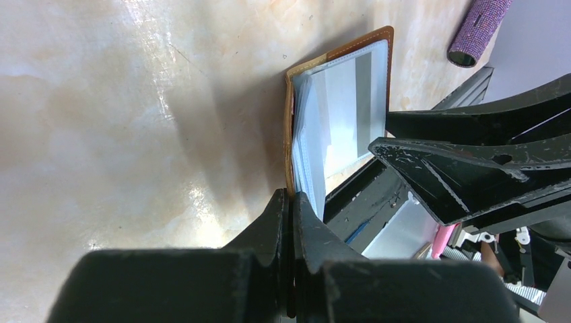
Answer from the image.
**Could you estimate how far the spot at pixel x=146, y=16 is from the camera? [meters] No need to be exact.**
0.11

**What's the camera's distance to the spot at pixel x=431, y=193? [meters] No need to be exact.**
0.21

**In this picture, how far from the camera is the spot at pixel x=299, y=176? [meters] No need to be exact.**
0.15

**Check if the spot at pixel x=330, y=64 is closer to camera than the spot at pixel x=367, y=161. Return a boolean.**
True

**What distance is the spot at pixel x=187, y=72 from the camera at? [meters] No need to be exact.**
0.12

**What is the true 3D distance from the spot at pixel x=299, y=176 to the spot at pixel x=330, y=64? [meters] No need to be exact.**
0.08

